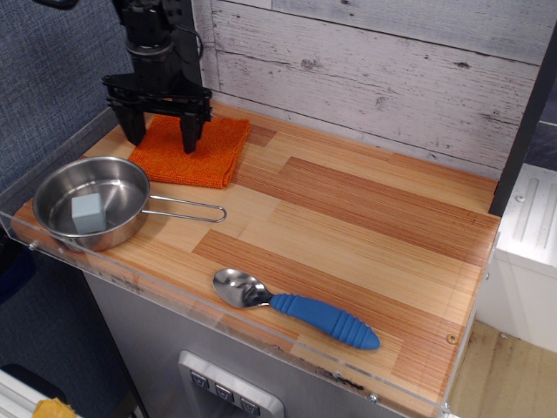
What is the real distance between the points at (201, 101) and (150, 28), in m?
0.085
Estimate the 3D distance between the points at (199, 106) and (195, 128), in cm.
2.0
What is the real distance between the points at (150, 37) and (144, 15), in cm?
1.9
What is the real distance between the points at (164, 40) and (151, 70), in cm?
2.9
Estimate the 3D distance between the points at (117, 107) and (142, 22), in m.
0.094
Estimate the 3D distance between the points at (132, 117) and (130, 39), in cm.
8.8
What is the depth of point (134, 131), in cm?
51.0
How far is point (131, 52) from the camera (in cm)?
43.4
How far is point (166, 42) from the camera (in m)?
0.443
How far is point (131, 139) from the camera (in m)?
0.514
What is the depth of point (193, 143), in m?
0.502
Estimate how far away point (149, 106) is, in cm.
49.0
